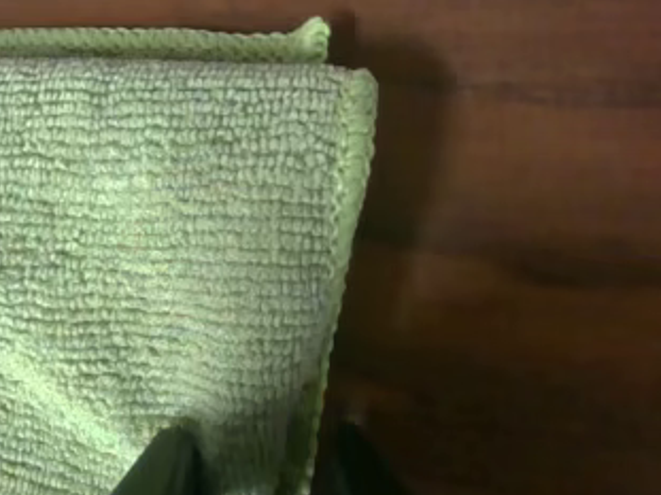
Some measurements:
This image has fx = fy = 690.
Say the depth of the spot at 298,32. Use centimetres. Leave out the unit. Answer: 11.4
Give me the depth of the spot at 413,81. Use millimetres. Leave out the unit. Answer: 112
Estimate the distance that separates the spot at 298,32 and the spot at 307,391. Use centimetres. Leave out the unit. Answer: 5.9
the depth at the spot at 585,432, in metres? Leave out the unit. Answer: 0.102
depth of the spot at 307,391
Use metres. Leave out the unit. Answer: 0.095
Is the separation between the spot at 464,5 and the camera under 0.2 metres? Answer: Yes.
